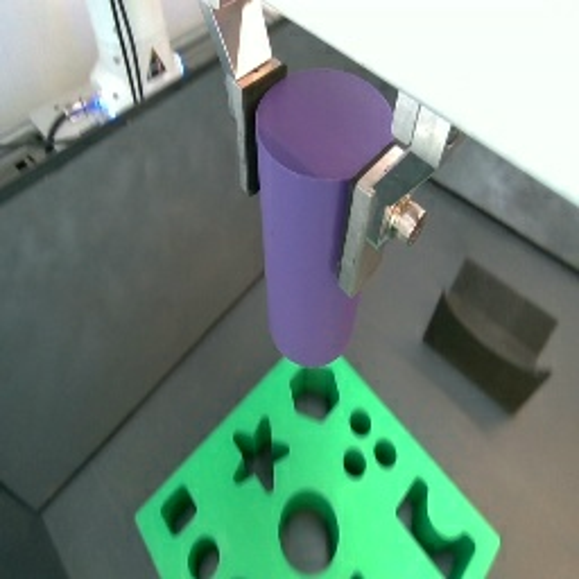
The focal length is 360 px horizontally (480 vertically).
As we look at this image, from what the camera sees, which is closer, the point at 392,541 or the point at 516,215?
the point at 392,541

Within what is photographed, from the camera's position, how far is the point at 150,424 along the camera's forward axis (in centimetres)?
40.6

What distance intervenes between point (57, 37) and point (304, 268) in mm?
792

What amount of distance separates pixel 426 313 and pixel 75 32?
0.776 metres

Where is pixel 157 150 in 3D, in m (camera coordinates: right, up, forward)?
(-0.150, 0.127, 0.421)

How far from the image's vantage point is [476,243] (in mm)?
539

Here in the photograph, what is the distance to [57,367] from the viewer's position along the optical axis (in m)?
0.365

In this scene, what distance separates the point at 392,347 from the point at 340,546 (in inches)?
8.21

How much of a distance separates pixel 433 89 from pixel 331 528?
33.5 centimetres

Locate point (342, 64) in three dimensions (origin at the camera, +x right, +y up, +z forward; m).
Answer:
(0.098, 0.281, 0.579)

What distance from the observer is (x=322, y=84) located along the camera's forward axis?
145 millimetres

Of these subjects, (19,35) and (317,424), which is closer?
(317,424)

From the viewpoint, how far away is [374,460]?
1.105 ft

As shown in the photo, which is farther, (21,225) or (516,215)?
(516,215)

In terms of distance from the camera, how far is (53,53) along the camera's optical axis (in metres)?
0.694

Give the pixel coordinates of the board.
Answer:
[227,523]

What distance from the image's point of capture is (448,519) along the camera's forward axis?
31.2 cm

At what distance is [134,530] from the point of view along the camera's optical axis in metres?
0.354

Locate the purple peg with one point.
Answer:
[310,215]
